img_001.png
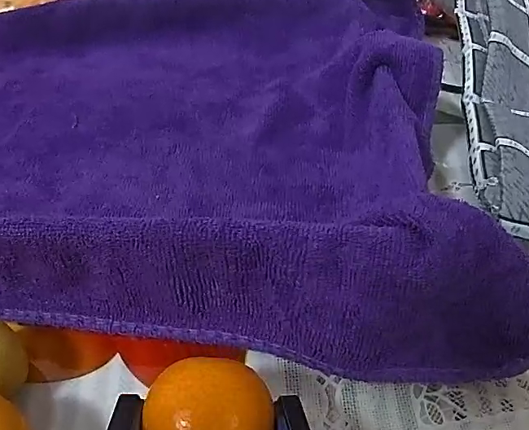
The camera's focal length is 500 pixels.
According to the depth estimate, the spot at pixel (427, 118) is 193 millimetres from the camera.
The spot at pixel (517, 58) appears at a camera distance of 230 millimetres.
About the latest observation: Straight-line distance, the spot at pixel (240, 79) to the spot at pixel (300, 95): 37 millimetres.
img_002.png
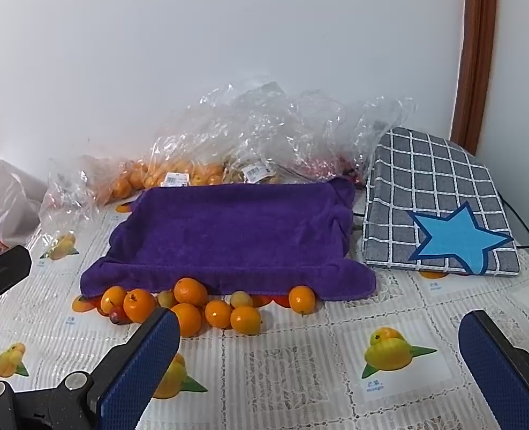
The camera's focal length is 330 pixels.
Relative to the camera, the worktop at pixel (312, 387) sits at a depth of 296 millimetres.
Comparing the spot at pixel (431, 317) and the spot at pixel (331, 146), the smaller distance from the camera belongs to the spot at pixel (431, 317).
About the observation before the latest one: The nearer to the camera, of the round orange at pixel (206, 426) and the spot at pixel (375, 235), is the round orange at pixel (206, 426).
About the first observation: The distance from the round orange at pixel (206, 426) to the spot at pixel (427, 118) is 149 millimetres.
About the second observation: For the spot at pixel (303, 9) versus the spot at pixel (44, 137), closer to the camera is the spot at pixel (303, 9).
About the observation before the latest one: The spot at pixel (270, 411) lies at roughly 107 millimetres from the camera.
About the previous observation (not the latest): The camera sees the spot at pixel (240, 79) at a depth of 253 millimetres.
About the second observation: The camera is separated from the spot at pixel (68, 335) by 365 millimetres.
